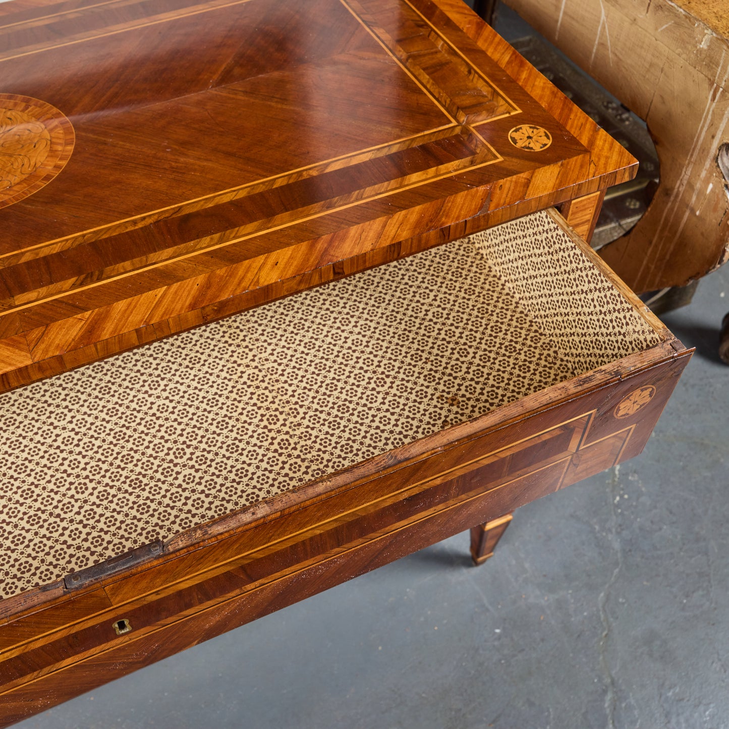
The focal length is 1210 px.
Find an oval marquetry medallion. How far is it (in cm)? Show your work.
Position in the image: (530, 137)
Opposite edges: (509, 134), (551, 141)
Size in the image = √((551 − 509)² + (141 − 134)²) = 43 px
True size ≈ 5.3 cm
Distance = focal length × true size / size in the image = 1210 × 5.3 / 43 = 149.1 cm
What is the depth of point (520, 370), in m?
1.515
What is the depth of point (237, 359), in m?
1.554
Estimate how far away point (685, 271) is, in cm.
176.0
